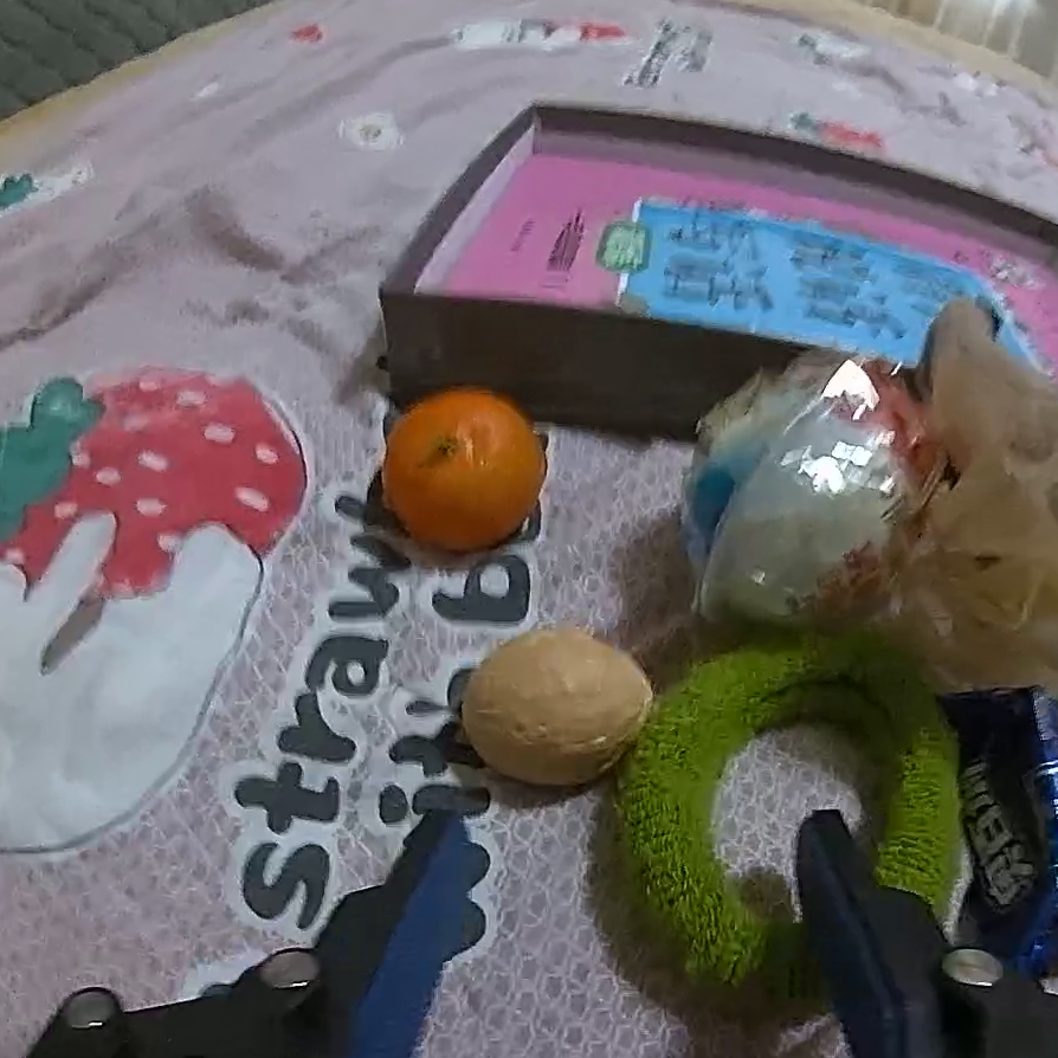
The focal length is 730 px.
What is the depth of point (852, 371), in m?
0.14
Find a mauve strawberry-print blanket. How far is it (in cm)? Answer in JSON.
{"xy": [187, 238], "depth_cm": 22.7}
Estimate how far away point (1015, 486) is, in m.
0.12
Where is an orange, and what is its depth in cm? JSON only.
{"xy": [463, 473], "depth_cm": 15.4}
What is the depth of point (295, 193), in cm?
25.4
